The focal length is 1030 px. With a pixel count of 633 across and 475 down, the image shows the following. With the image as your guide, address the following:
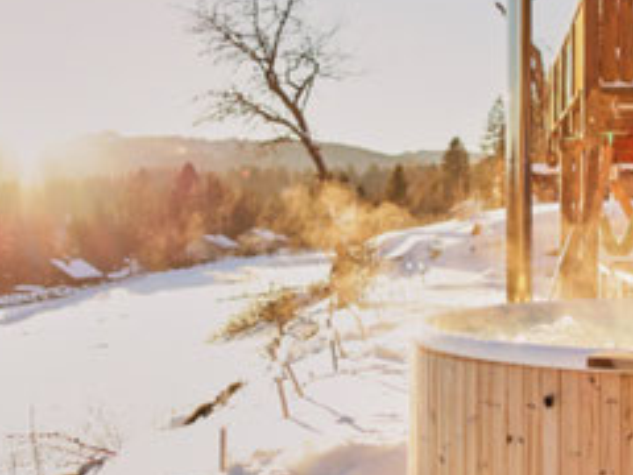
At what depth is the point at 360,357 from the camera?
1365 cm

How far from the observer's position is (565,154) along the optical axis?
41.2ft

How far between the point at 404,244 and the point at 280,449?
22.1m

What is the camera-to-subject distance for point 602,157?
10133mm

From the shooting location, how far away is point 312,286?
23.8 meters

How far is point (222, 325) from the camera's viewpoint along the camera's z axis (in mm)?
26383

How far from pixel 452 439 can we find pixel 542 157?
11602 millimetres

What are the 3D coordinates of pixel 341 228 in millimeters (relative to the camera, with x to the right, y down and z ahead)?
(629, -226, 24800)

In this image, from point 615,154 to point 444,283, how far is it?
10.1m

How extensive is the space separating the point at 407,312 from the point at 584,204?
27.7 feet

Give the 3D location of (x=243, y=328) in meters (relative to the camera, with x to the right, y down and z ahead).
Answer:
(-1.65, 2.11, 24.06)

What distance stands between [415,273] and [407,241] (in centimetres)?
485

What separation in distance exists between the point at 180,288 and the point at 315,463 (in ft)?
125

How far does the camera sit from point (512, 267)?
9.09 m

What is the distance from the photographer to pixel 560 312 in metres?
7.49

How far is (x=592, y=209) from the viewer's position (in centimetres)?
1039

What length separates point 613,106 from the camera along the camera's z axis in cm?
960

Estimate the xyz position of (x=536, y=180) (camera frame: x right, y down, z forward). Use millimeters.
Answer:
(9603, -2466, 44248)
